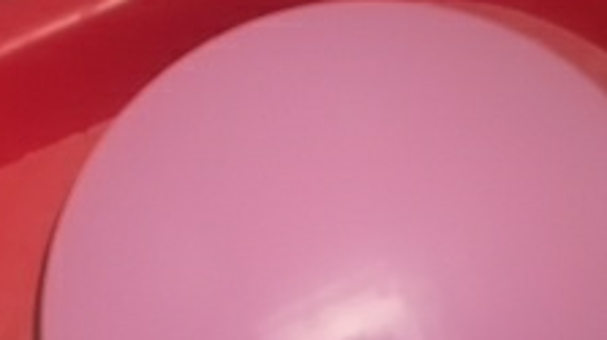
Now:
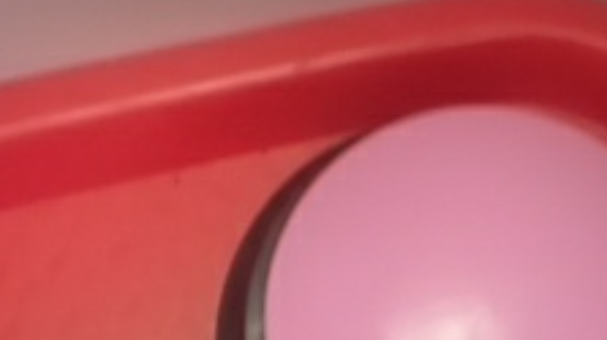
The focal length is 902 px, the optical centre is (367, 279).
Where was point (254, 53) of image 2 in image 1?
[28, 5]
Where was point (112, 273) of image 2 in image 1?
out of view
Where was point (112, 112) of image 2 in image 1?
out of view
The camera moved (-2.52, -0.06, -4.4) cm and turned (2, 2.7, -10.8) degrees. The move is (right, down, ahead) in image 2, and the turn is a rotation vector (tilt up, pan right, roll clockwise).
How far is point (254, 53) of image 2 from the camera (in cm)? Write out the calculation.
Same point in image 1: (28, 5)
Lens distortion: small
Corrected for the turn = (28, 5) rotated by (-2, -2.7, 10.8) degrees = (38, -28)
Shift in x = 38 − 254 = -216 px
Pixels from centre = 38 − 367 = -329 px
Depth = (focal length × move right − pixels from centre × move ahead) ÷ shift = (902 × (-2.52) − (-329) × (-4.4)) ÷ (-216) = (-2273.04 − 1447.6) ÷ (-216) = -3720.64 ÷ (-216) = 17.2 cm
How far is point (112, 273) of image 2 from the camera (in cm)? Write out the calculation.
Same point in image 1: out of view, so can't triangulate
Depth ≈ 17.2 cm
